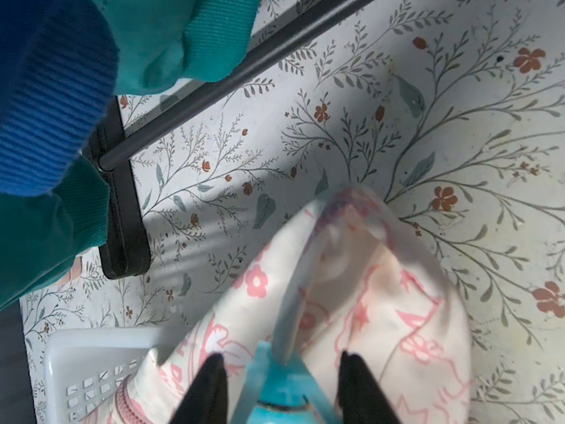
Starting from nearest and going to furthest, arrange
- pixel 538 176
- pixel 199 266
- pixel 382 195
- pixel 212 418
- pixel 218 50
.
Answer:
pixel 212 418 < pixel 218 50 < pixel 538 176 < pixel 382 195 < pixel 199 266

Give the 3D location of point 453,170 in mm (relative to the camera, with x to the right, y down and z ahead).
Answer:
(109, -26, 247)

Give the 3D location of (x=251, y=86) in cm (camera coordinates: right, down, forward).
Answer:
(-2.8, -10.5, 33.7)

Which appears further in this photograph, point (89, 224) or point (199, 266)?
point (199, 266)

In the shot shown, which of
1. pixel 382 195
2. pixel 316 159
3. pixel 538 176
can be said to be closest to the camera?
pixel 538 176

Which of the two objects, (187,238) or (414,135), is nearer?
(414,135)

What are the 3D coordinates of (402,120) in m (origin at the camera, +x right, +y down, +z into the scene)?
(0.083, -0.060, 0.263)

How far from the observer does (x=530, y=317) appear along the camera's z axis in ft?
0.769

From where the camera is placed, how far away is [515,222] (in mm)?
231

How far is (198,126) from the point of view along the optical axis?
1.253ft

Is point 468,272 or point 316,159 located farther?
point 316,159

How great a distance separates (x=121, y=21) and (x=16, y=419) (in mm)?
749

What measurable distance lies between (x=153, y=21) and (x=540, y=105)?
8.28 inches

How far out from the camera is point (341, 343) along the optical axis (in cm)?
15.0

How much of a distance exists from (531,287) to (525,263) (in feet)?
0.042

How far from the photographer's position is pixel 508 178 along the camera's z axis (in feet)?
0.754

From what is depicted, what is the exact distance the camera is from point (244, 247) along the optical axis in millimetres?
364

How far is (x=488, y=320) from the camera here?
0.248 metres

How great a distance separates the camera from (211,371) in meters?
0.091

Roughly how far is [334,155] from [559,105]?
0.476 feet

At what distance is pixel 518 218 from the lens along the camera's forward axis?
0.230 meters

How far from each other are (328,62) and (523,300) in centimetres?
19.5

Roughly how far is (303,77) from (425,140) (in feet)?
0.355
